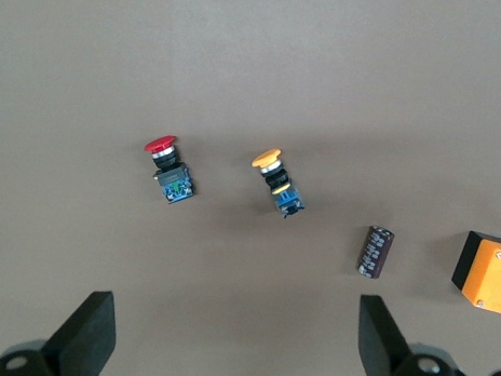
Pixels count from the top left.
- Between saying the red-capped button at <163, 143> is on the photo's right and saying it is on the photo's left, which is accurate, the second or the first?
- The second.
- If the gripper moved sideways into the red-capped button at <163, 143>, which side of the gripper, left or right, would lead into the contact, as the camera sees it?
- Left.
